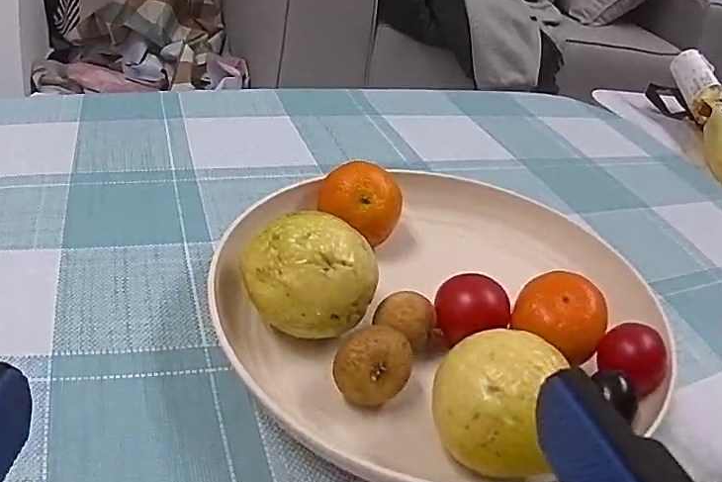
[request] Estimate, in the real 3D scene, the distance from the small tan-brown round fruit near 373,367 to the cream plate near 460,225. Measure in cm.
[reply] About 13.6 cm apart.
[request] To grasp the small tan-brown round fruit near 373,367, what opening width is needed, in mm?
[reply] Maybe 29 mm.
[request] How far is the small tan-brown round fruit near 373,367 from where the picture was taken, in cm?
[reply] Estimated at 19.9 cm.
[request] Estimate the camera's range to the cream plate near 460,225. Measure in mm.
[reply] 312 mm.
